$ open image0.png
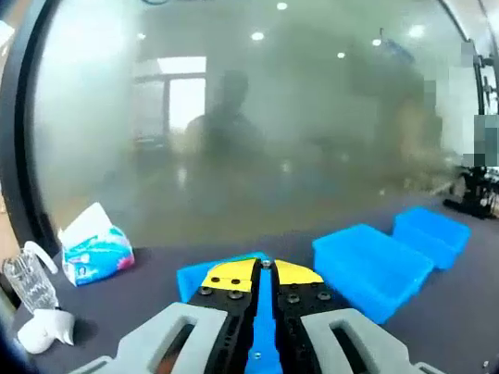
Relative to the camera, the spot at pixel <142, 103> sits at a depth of 0.282 m.
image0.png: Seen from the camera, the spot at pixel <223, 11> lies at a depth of 0.261 m.
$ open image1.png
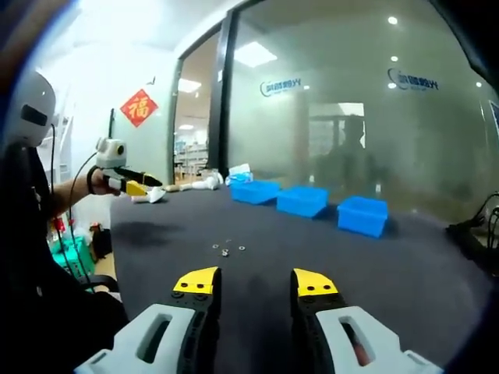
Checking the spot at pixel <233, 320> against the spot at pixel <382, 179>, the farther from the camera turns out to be the spot at pixel <382, 179>.
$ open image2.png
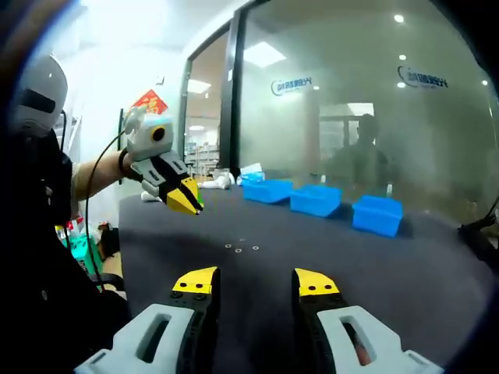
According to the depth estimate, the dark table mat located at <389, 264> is 0.172 m from the camera.
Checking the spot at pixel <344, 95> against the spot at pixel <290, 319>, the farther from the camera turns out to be the spot at pixel <344, 95>.
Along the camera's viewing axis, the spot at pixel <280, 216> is 0.412 m out.
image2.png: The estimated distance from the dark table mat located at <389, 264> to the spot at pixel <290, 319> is 0.178 m.
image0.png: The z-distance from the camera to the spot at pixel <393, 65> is 0.391 m.
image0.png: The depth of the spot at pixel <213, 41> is 0.279 m.
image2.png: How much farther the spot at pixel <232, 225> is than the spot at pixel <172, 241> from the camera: 0.090 m.
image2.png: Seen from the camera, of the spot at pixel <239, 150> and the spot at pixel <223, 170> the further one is the spot at pixel <239, 150>.
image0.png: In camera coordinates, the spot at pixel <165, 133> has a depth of 0.309 m.
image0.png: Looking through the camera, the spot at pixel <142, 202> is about 0.331 m away.
